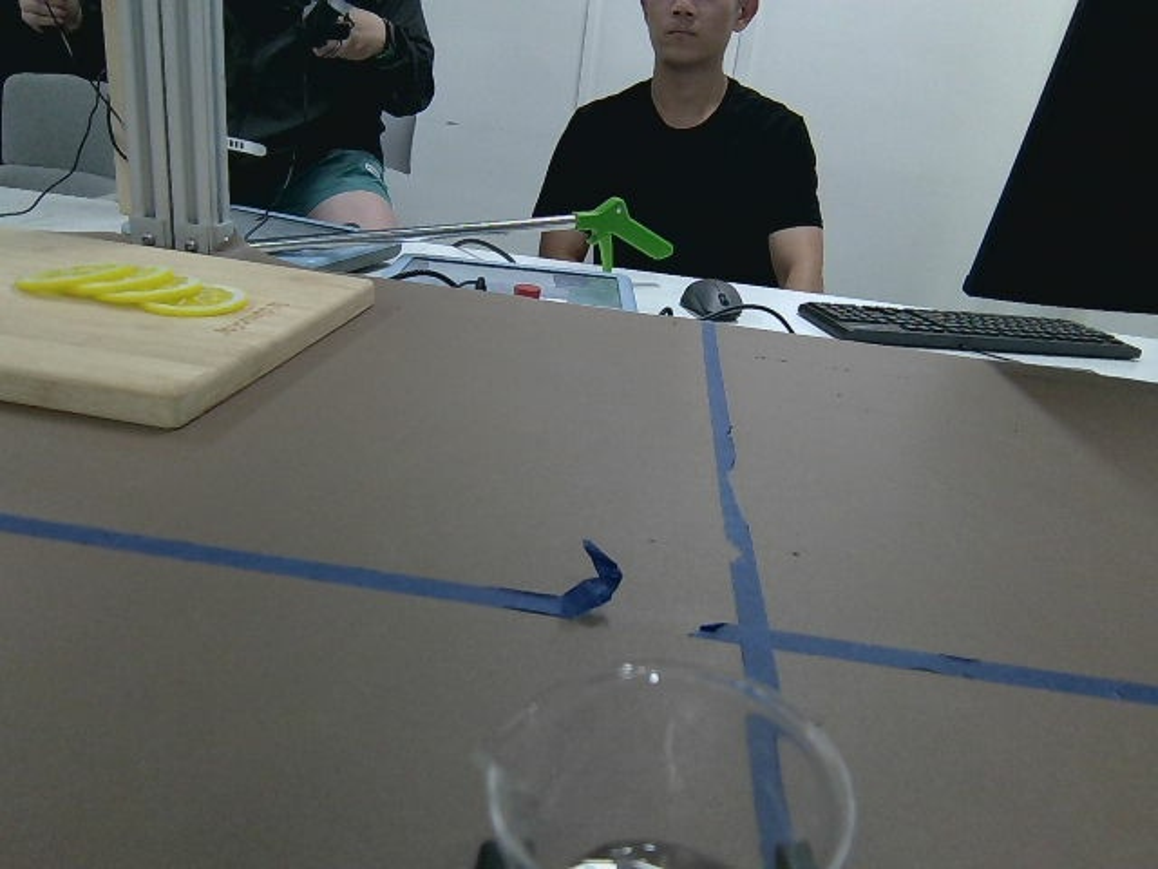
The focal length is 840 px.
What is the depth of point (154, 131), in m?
0.591
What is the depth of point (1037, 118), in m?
0.616
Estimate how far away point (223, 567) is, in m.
0.269
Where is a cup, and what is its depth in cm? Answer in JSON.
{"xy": [641, 764], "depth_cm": 21.1}
